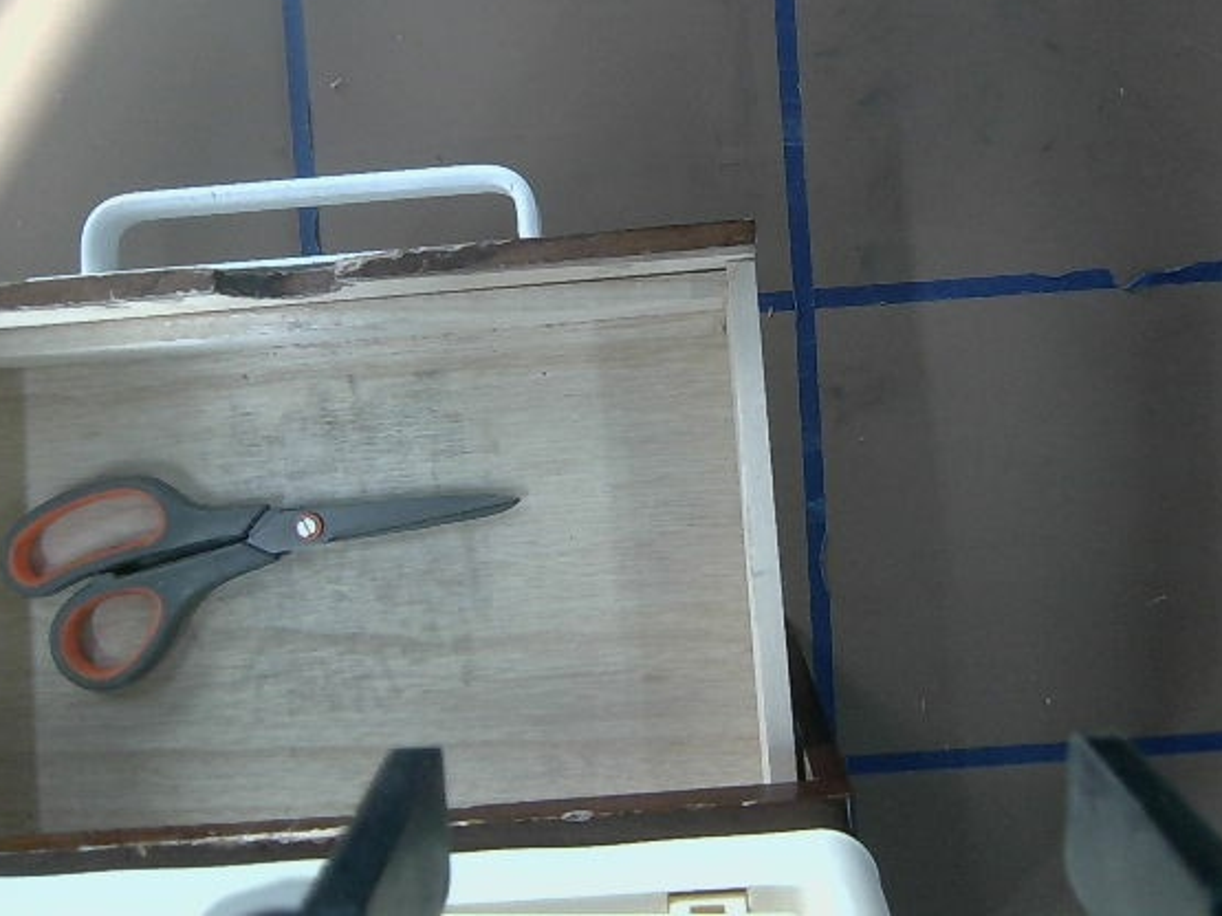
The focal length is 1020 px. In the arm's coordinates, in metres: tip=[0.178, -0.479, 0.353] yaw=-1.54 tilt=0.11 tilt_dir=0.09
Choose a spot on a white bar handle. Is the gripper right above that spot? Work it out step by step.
White bar handle: at (113, 216)
Going straight down, the gripper lands at: (716, 544)
Error right in the picture ~ -0.211 m
Error up in the picture ~ 0.126 m
Picture right, in the arm's axes = (cos(yaw), sin(yaw)) = (cos(-1.54), sin(-1.54)) = (0.031, -1.000)
Picture up, in the arm's axes = (-sin(yaw), cos(yaw)) = (1.000, 0.031)
Move = error right * picture right + error up * picture up = -0.211 * (0.031, -1.000) + 0.126 * (1.000, 0.031) = (0.119, 0.215) m
Goal = tip + move = (0.178, -0.479) + (0.119, 0.215) = (0.297, -0.264) m
Length of the move = sqrt(0.119**2 + 0.215**2) = 0.246 m
Lined up (within 0.02 m)? 0.246 >= 0.02, so no
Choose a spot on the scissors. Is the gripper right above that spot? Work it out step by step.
Scissors: at (148, 551)
Going straight down, the gripper lands at: (716, 544)
Error right in the picture ~ -0.215 m
Error up in the picture ~ 0.004 m
Picture right, in the arm's axes = (cos(yaw), sin(yaw)) = (cos(-1.54), sin(-1.54)) = (0.031, -1.000)
Picture up, in the arm's axes = (-sin(yaw), cos(yaw)) = (1.000, 0.031)
Move = error right * picture right + error up * picture up = -0.215 * (0.031, -1.000) + 0.004 * (1.000, 0.031) = (-0.003, 0.215) m
Goal = tip + move = (0.178, -0.479) + (-0.003, 0.215) = (0.175, -0.264) m
Length of the move = sqrt((-0.003)**2 + 0.215**2) = 0.215 m
Lined up (within 0.02 m)? 0.215 >= 0.02, so no
